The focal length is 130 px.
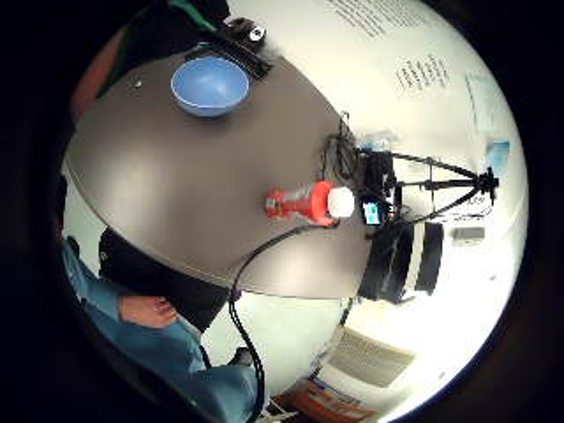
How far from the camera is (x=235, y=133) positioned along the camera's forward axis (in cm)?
27.0
